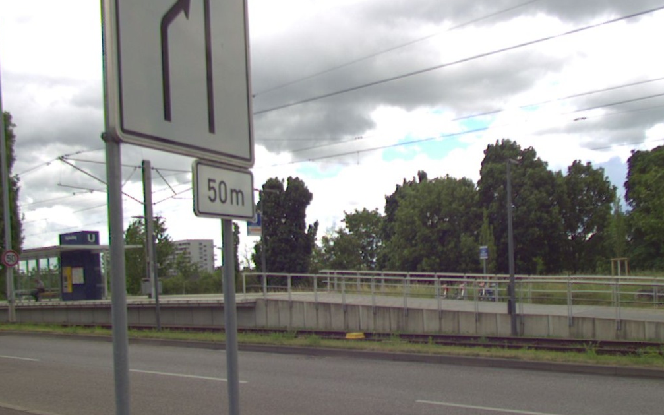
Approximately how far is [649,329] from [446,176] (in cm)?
3219

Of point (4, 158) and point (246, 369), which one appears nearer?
point (246, 369)

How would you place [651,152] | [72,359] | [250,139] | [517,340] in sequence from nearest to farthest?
[250,139], [72,359], [517,340], [651,152]

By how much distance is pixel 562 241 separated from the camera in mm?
43635

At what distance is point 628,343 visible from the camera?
14614 millimetres

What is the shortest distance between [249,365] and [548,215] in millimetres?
34890

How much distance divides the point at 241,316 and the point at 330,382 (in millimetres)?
15246

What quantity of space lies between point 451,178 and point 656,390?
39.4m

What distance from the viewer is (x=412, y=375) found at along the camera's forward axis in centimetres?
1019

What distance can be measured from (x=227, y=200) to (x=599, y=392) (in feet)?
19.8

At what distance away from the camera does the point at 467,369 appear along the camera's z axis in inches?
416

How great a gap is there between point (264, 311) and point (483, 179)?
24196 millimetres

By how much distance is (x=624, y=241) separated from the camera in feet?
114

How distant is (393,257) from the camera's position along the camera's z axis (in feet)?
149

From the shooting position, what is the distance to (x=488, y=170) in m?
43.4

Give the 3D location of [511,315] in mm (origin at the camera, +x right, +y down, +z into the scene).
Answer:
(4937, 2889, 17788)

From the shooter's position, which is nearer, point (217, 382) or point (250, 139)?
point (250, 139)

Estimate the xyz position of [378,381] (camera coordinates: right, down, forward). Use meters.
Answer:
(0.70, 2.53, 9.66)

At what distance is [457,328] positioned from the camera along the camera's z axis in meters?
18.8

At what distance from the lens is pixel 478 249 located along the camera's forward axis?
38.7m

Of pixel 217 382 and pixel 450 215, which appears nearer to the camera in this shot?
pixel 217 382

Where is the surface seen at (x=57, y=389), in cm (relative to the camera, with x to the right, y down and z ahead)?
(-407, 263, 965)

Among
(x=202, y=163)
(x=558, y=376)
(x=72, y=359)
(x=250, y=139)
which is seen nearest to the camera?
(x=202, y=163)
